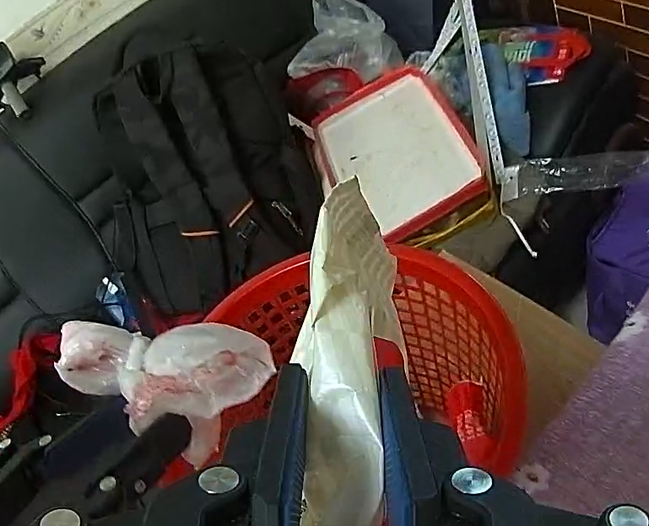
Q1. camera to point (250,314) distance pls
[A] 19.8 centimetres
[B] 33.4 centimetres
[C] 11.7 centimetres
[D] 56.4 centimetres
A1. [B]

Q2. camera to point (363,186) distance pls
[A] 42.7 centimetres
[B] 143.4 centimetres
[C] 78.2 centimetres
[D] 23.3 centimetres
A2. [C]

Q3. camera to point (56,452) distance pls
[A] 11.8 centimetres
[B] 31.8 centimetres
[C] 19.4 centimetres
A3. [C]

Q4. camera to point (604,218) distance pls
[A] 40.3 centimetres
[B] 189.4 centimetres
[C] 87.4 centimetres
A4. [C]

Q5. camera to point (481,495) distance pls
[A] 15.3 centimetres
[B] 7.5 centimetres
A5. [B]

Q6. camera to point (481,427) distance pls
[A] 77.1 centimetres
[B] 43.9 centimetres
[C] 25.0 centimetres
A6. [C]

